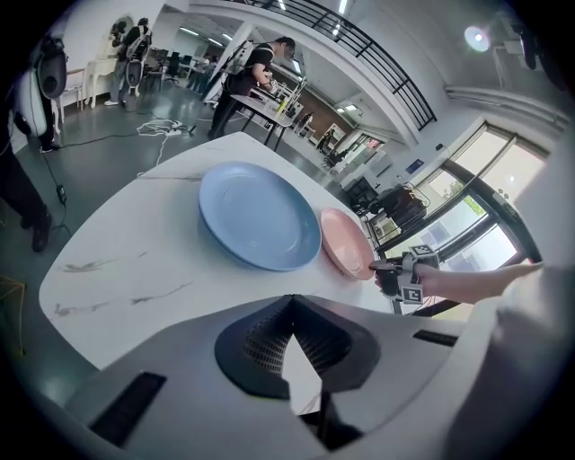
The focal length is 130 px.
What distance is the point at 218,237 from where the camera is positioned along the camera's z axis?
0.165 metres

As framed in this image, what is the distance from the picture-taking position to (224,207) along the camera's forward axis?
0.229 metres

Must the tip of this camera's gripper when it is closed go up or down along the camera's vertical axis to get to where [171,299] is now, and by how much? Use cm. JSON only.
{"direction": "down", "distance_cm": 2.9}

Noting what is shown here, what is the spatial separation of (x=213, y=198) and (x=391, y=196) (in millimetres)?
3398

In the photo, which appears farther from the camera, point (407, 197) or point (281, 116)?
point (407, 197)

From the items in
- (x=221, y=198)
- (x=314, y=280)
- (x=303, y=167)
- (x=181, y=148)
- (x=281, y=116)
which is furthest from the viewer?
(x=303, y=167)

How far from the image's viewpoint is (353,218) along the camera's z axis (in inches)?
25.04

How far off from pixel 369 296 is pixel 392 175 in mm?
4050

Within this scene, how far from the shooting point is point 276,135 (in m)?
3.543

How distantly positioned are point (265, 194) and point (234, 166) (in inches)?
3.76

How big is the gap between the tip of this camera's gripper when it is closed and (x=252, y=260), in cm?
8.5

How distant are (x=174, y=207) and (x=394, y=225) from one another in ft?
12.770

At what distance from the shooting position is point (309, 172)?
3.181 m

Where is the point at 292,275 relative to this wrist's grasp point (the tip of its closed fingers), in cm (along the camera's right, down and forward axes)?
(-0.2, 3.2, 13.3)

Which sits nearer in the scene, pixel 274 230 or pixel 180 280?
pixel 180 280

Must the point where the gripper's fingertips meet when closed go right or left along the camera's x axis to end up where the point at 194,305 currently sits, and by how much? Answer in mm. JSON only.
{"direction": "left", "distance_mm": 122}

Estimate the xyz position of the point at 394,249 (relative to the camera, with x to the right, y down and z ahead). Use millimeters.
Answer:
(2304, 447, 2526)

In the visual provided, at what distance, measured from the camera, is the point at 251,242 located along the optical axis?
0.760 ft

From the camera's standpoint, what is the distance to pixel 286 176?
0.459 meters

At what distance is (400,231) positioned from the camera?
2599 mm

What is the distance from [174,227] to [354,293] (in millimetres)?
411

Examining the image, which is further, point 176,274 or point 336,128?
point 336,128

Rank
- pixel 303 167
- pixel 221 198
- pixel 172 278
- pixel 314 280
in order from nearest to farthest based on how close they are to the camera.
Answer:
pixel 172 278 → pixel 221 198 → pixel 314 280 → pixel 303 167

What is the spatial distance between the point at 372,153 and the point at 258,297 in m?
5.016

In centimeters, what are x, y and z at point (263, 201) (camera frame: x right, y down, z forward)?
(-5.9, -6.3, 30.5)

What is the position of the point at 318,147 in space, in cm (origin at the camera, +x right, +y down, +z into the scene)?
(124.8, -348.9, 527.3)

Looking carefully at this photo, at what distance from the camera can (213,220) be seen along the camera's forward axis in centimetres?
19.1
